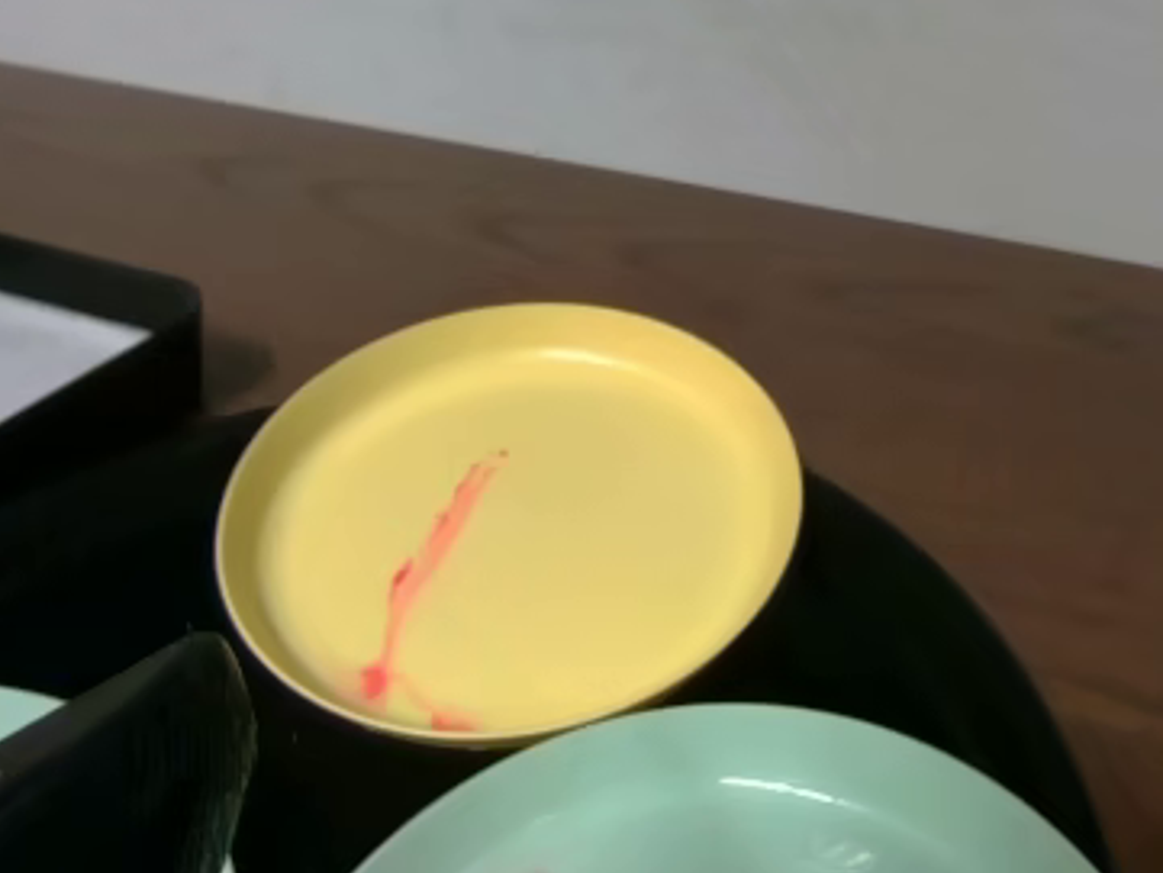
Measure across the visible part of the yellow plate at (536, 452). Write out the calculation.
Real span ≈ 18.0 cm
Edge pixels: (230, 614), (786, 428)
Span in the image = √((786 − 230)² + (614 − 428)²) = 586 px
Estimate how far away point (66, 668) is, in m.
0.293
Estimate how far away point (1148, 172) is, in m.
0.573
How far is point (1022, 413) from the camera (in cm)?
45.1
